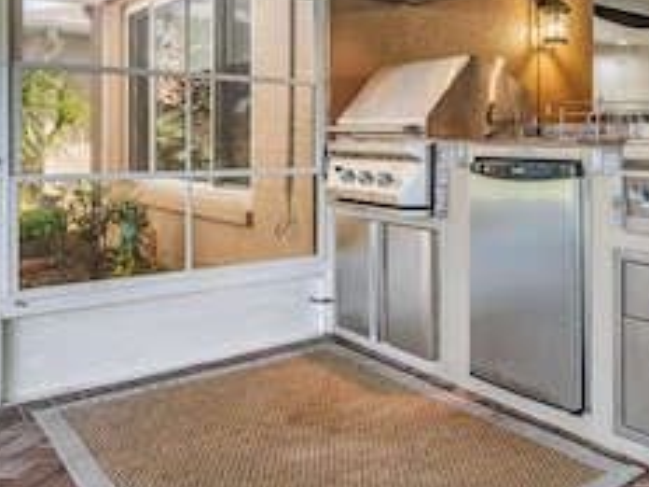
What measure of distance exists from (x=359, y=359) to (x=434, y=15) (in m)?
1.91

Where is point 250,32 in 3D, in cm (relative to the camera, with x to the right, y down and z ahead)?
(-34, -109, 363)

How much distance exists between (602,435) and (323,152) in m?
2.07

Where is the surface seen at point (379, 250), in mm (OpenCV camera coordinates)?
(291, 22, 3377)

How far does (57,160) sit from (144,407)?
1.10 m

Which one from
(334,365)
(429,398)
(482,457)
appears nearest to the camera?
(482,457)

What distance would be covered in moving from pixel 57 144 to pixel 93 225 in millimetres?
380

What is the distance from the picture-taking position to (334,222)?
3772 mm

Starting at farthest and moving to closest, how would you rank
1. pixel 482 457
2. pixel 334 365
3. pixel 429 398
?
1. pixel 334 365
2. pixel 429 398
3. pixel 482 457

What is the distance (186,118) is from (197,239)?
57 centimetres

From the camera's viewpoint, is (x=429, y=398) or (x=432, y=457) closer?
(x=432, y=457)

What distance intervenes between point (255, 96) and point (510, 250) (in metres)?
1.69

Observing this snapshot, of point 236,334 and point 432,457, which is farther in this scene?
point 236,334

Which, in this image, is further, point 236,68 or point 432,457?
point 236,68

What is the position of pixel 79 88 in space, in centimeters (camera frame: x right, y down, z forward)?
(-99, -69, 330)

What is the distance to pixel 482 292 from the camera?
2749mm

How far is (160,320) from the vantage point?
11.6ft

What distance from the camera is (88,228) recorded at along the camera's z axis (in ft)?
11.2

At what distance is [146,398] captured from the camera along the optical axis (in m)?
3.19

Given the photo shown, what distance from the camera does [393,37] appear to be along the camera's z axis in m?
3.76

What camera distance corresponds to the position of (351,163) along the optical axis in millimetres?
3472

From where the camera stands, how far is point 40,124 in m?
3.27

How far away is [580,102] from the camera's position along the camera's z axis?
3987mm
